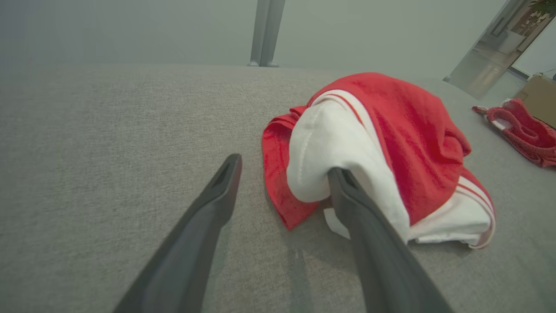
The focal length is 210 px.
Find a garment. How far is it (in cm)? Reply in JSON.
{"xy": [373, 127], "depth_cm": 13.8}
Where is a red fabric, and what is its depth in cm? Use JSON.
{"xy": [423, 142], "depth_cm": 15.6}
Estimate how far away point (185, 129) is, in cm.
19.0
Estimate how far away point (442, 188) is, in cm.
14.2
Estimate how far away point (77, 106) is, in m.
0.18
